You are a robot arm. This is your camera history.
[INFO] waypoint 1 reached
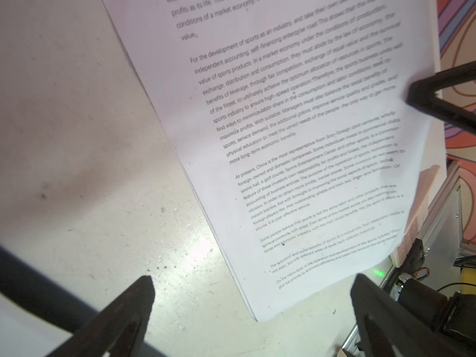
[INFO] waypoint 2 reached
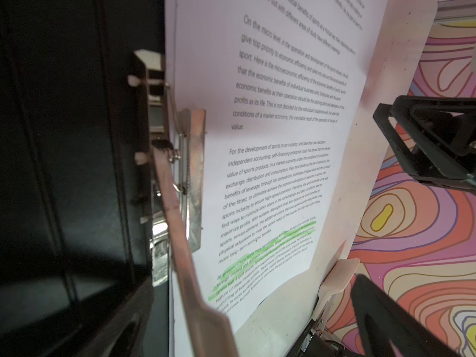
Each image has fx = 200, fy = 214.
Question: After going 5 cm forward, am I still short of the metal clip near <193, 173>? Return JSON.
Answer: {"answer": false}

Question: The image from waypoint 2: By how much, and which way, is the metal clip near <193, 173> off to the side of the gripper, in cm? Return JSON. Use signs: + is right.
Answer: {"right_cm": -2.6}

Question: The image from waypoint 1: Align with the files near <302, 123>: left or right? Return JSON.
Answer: {"answer": "right"}

